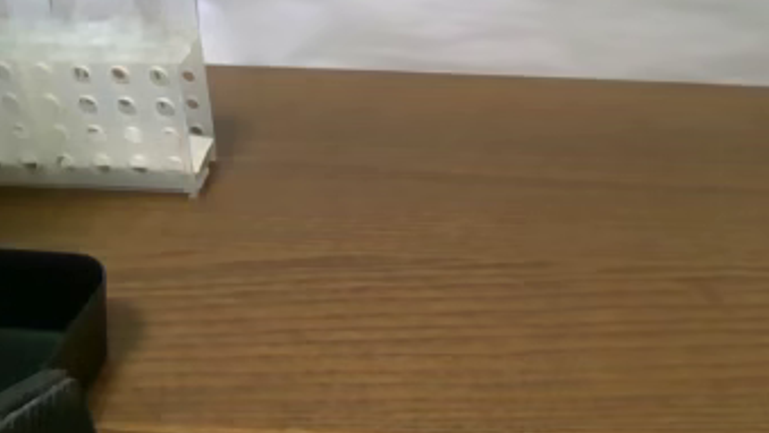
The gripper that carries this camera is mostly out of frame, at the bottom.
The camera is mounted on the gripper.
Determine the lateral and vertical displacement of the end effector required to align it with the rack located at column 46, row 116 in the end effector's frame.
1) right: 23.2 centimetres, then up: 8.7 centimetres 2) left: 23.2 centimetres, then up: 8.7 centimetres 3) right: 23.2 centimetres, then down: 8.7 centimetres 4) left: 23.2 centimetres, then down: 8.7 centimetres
4) left: 23.2 centimetres, then down: 8.7 centimetres
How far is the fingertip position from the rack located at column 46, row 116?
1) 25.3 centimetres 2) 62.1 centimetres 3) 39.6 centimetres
3) 39.6 centimetres
